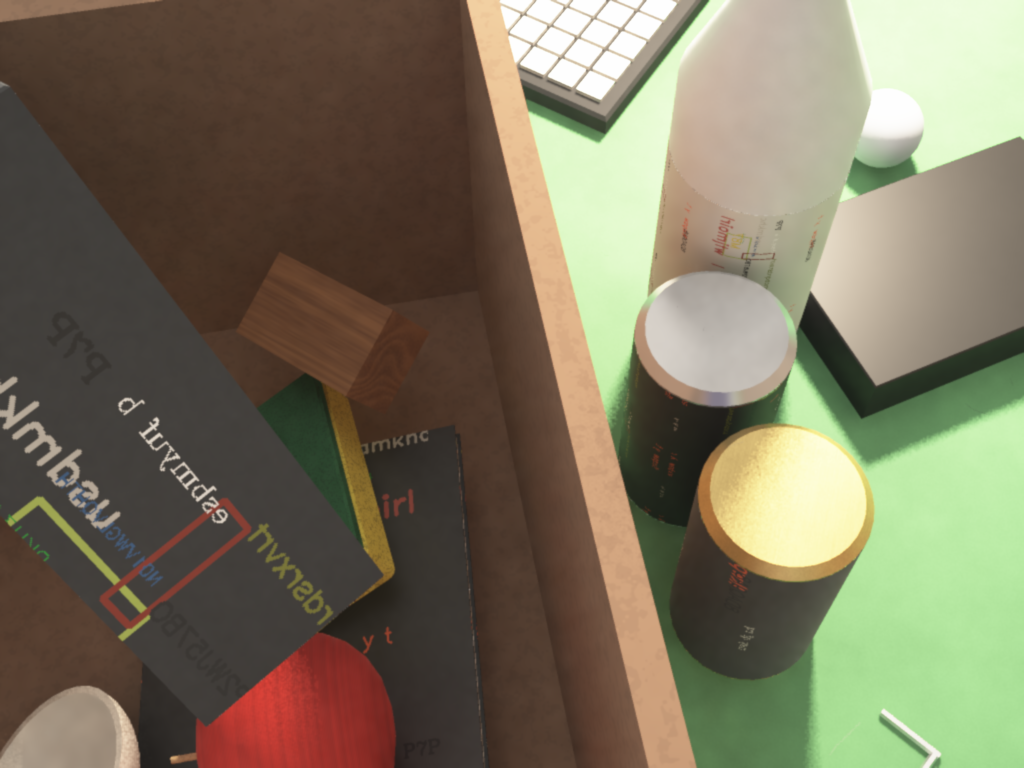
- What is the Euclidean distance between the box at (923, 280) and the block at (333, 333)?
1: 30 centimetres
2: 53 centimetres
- 1
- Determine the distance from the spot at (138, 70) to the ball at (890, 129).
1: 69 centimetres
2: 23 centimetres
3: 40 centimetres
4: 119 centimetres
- 3
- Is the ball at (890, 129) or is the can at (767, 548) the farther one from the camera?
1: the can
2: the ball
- 2
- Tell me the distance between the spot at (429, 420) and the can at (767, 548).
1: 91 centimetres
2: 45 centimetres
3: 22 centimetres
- 3
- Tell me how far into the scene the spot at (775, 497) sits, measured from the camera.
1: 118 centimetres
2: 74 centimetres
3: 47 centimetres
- 3
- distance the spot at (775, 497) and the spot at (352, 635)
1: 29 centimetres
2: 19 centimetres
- 2
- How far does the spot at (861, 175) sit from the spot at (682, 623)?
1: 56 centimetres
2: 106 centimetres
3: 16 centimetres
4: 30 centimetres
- 4
